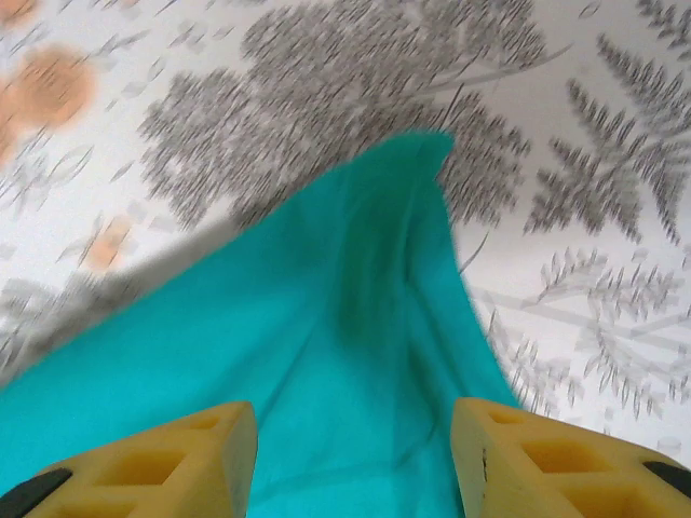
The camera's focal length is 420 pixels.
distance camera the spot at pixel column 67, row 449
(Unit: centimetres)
15.5 cm

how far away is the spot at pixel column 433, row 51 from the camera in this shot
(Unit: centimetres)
15.1 cm

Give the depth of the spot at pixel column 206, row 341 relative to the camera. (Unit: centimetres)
15.5 cm

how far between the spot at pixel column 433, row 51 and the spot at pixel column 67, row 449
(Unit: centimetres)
19.9 cm

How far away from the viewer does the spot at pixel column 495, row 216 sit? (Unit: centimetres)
15.3 cm

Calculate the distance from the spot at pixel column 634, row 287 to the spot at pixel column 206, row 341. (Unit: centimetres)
15.7 cm

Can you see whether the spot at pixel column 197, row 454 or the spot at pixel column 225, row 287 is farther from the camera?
the spot at pixel column 225, row 287

